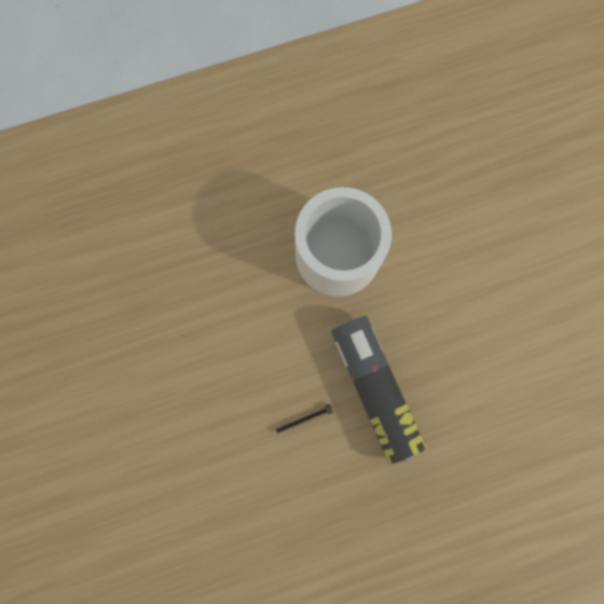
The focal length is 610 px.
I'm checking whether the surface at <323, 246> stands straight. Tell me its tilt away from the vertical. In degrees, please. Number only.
90
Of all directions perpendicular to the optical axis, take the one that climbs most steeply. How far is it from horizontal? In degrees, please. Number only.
9
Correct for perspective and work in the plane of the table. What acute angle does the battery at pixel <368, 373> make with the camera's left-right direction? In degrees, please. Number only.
67
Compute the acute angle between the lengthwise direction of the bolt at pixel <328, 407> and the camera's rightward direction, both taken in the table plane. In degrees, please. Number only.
23
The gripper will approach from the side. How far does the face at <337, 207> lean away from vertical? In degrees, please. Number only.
0
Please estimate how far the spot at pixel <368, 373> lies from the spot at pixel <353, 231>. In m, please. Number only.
0.07
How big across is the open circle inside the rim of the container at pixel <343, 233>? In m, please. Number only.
0.03
